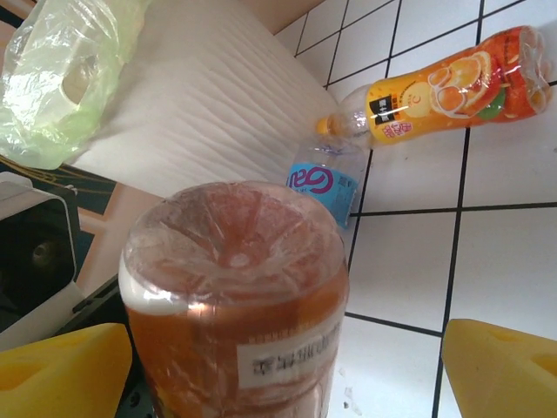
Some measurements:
If I drag the blue-capped bottle located at (327,169) straight toward the orange bottle located at (492,82), which way does it move in the image, right or left? Right
Which of the image's two halves, left or right, should you print if you want the orange bottle located at (492,82) out of the print? Left
